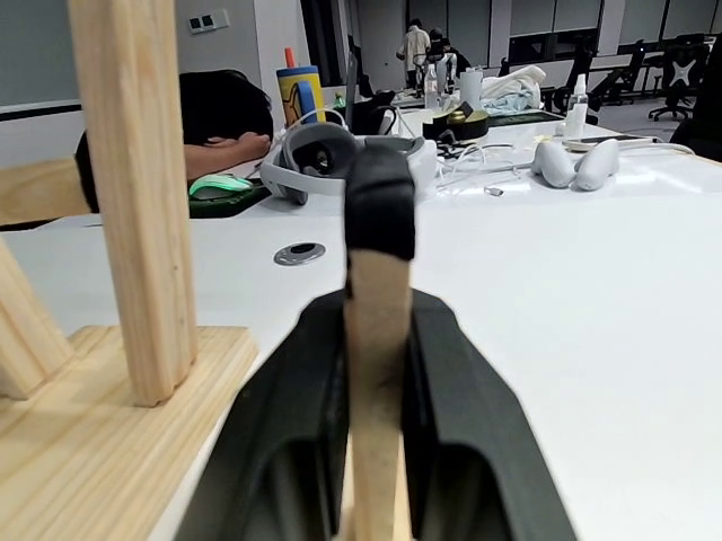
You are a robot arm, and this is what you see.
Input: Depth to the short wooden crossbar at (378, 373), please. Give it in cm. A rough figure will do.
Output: 7cm, roughly.
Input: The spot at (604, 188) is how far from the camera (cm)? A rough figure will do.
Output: Roughly 42cm from the viewpoint.
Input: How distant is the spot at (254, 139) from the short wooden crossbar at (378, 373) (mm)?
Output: Just about 1141mm.
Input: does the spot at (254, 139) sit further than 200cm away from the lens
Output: no
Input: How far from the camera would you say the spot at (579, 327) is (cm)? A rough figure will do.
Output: Its depth is about 22cm.
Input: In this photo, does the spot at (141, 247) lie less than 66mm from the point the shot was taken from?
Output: no
